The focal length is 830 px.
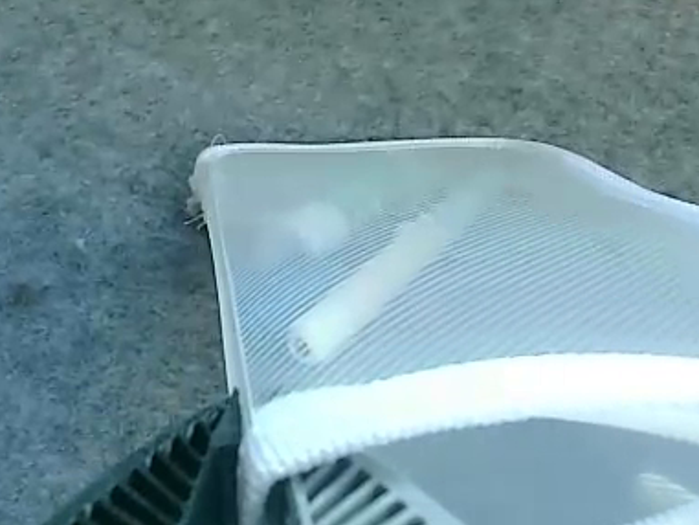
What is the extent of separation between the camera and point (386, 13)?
0.365 metres

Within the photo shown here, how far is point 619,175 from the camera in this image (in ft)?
1.099

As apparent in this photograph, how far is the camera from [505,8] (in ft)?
1.224

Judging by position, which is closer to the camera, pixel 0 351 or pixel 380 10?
pixel 0 351

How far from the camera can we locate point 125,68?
1.099 feet

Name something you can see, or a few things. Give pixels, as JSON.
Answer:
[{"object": "white stick", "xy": [391, 287]}]

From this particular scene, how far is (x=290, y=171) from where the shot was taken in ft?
0.983

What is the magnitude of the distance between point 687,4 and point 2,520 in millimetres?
348

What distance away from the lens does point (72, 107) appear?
32.2 cm

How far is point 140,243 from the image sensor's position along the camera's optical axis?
295 millimetres

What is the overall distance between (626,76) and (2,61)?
256mm

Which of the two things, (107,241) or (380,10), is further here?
(380,10)

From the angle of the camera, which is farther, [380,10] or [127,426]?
[380,10]

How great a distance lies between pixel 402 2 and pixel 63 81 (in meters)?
0.148

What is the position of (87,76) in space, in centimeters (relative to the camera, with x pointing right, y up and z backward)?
(-10.6, 7.5, -33.1)

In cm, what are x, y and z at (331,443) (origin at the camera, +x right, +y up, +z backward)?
(-0.3, -2.6, -11.7)

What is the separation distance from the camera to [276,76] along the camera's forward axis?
1.119 ft

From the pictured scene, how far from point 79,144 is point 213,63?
2.58 inches
